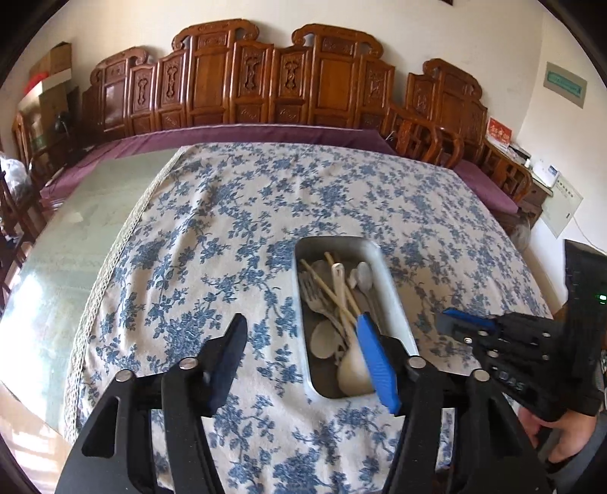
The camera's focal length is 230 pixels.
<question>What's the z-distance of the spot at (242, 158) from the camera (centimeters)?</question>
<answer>About 56.2 cm.</answer>
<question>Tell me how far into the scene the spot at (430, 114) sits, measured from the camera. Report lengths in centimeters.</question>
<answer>It's 110.9 cm away.</answer>
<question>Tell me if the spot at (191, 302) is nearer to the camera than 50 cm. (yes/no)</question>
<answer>yes</answer>
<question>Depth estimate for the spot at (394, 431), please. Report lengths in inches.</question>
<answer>Looks like 7.9 in.</answer>
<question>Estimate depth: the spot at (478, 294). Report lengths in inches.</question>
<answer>13.6 in or so.</answer>
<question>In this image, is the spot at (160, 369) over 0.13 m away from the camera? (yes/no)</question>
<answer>yes</answer>
